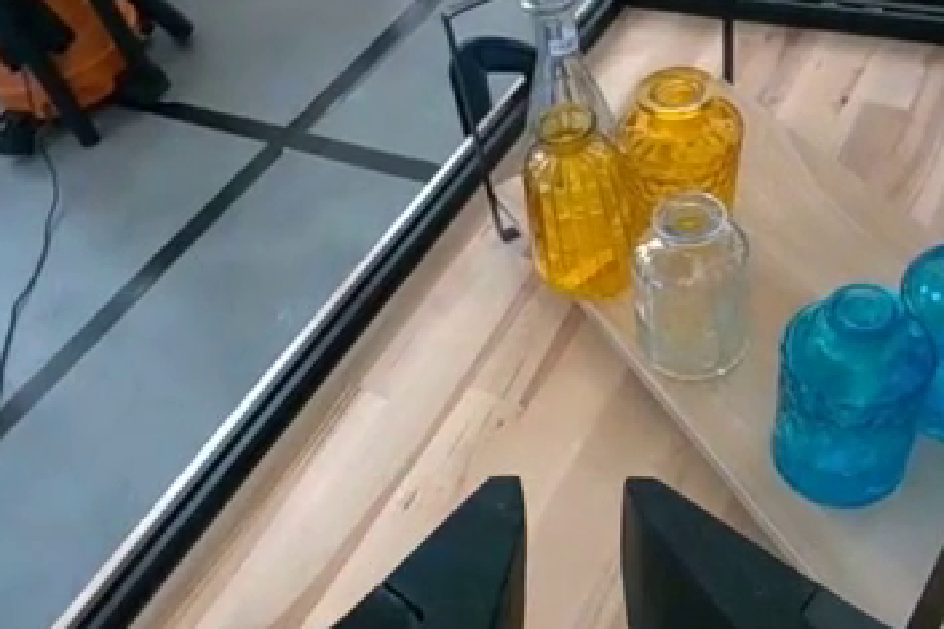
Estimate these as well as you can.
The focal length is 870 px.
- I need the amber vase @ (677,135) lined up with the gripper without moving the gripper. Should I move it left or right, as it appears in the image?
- left
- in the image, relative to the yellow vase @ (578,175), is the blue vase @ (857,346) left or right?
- right
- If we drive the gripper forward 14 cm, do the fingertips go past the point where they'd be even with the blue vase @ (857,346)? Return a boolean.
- false
